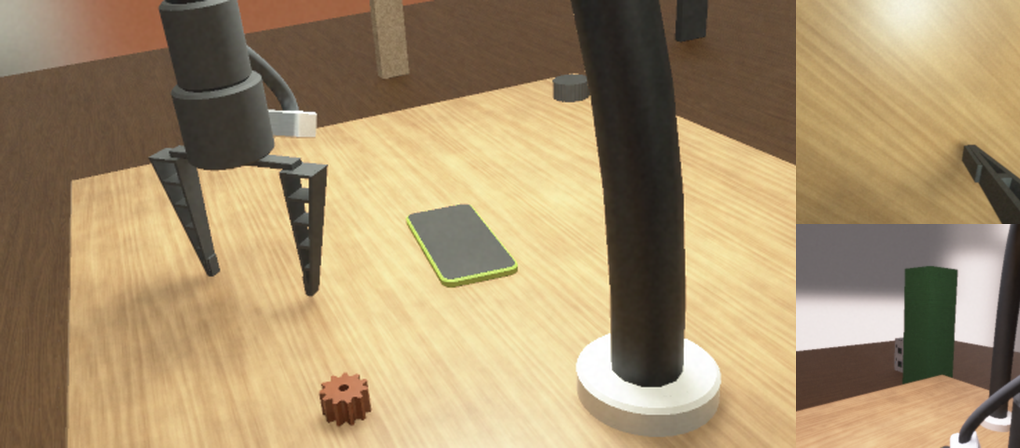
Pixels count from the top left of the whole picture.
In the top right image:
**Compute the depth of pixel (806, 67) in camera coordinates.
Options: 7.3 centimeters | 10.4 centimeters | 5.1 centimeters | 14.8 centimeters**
10.4 centimeters

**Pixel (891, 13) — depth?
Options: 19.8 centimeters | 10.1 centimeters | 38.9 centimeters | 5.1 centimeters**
10.1 centimeters

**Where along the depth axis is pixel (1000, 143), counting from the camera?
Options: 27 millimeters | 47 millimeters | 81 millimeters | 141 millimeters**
141 millimeters

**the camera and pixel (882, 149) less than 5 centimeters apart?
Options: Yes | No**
No

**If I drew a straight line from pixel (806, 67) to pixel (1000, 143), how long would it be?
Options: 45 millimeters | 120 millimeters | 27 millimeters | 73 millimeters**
120 millimeters

